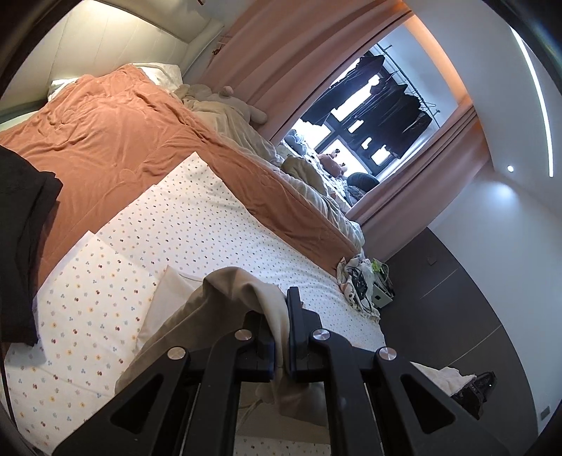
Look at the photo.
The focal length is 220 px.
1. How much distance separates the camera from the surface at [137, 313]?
About 11.2 in
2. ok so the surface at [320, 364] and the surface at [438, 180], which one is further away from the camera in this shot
The surface at [438, 180]
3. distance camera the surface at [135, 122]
About 18.9 in
